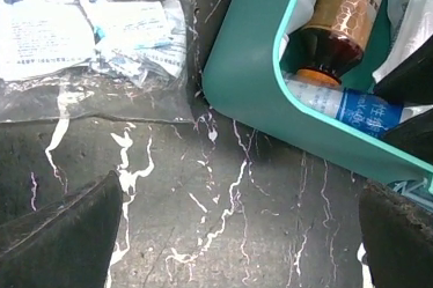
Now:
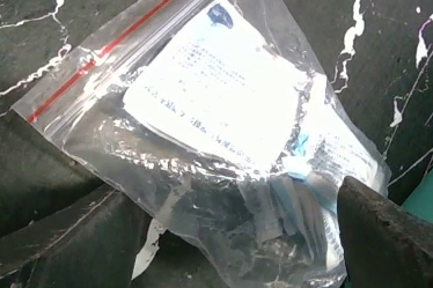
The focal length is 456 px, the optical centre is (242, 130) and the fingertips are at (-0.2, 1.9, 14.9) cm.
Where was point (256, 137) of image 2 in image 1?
[74, 43]
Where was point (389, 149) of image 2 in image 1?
out of view
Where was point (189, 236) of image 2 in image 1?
[83, 113]
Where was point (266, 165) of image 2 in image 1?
[92, 53]
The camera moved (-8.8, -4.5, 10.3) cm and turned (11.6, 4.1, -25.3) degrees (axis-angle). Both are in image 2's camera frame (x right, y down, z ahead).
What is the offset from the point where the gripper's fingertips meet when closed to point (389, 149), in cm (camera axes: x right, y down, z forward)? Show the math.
Same point in image 1: out of view, so can't triangulate
Depth by eye ≈ 19.9 cm
Right of the camera = (x − centre x) × depth / focal length = (389 − 242) × 19.9 / 456 = 6.4 cm
Down from the camera = (y − centre y) × depth / focal length = (149 − 130) × 19.9 / 456 = 0.8 cm
From the fingertips = (right, down, depth) − fingertips = (6.4, 0.8, 19.9) − (-0.2, 1.9, 14.9) = (6.6, -1.1, 5.0) cm
Would closing now pinch that exact spot? no
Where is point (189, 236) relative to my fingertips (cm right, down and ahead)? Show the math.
Same point in image 1: (83, 113)
Lens distortion: small
Without the rotation = (83, 113) rotated by (-11.6, -4.1, 25.3) degrees = (50, 128)
Parallax in x = 50 − 189 = -139 px
Pixels from centre = 50 − 242 = -192 px
Depth = (focal length × move right − pixels from centre × move ahead) / parallax = (456 × (-8.8) − (-192) × 10.3) / (-139) = (-4012.8 − (-1977.6)) / (-139) = -2035.2 / (-139) = 14.6 cm
Right of the camera = (x − centre x) × depth / focal length = (189 − 242) × 14.6 / 456 = -1.7 cm
Down from the camera = (y − centre y) × depth / focal length = (236 − 130) × 14.6 / 456 = 3.4 cm
From the fingertips = (right, down, depth) − fingertips = (-1.7, 3.4, 14.6) − (-0.2, 1.9, 14.9) = (-1.5, 1.5, -0.3) cm
Would closing now pinch that exact spot? yes
